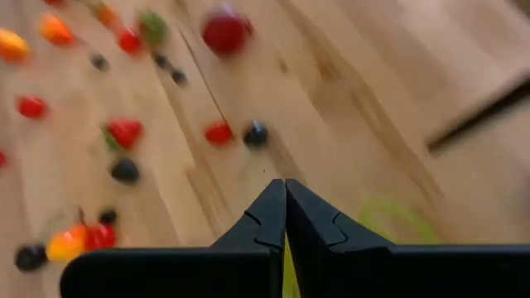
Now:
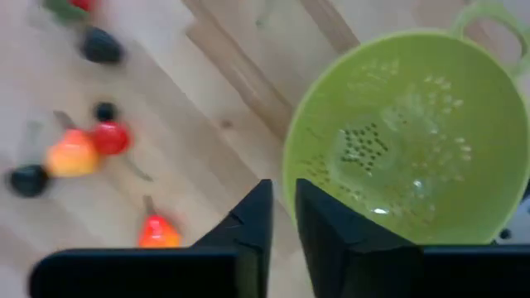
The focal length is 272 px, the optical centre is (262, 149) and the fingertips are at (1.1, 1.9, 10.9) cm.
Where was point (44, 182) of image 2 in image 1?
[41, 262]
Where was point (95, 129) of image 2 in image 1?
[94, 227]
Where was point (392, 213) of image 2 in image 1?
out of view
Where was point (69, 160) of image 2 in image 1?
[63, 247]
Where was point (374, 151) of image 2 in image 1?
out of view
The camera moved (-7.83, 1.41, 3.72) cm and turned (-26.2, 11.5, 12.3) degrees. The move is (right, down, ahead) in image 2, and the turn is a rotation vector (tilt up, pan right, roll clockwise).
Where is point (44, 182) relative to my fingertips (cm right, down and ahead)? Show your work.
In image 1: (41, 262)
Lens distortion: small
With the camera's turn undone = (41, 262) rotated by (26.2, -11.5, -12.3) degrees = (-10, 192)
Disparity in x = -10 − 44 = -54 px
Pixels from centre = -10 − 262 = -272 px
Depth = (focal length × move right − pixels from centre × move ahead) ÷ disparity = (272 × (-7.83) − (-272) × 3.72) ÷ (-54) = (-2129.76 − (-1011.84)) ÷ (-54) = -1117.92 ÷ (-54) = 20.7 cm
Right of the camera ≈ -16.9 cm
Down from the camera ≈ 2.6 cm
Offset = (right, down, depth) − fingertips = (-16.9, 2.6, 20.7) − (1.1, 1.9, 10.9) = (-18.0, 0.7, 9.8) cm
Between the fingers? no
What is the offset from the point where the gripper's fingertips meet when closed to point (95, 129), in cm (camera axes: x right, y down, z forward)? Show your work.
In image 1: (94, 227)
Lens distortion: small
With the camera's turn undone = (94, 227) rotated by (26.2, -11.5, -12.3) degrees = (30, 146)
Disparity in x = 30 − 95 = -65 px
Pixels from centre = 30 − 262 = -232 px
Depth = (focal length × move right − pixels from centre × move ahead) ÷ disparity = (272 × (-7.83) − (-232) × 3.72) ÷ (-65) = (-2129.76 − (-863.04)) ÷ (-65) = -1266.72 ÷ (-65) = 19.5 cm
Right of the camera = (x − centre x) × depth ÷ focal length = (95 − 262) × 19.5 ÷ 272 = -12.0 cm
Down from the camera = (y − centre y) × depth ÷ focal length = (129 − 149) × 19.5 ÷ 272 = -1.4 cm
Offset = (right, down, depth) − fingertips = (-12.0, -1.4, 19.5) − (1.1, 1.9, 10.9) = (-13.1, -3.3, 8.6) cm
Between the fingers? no
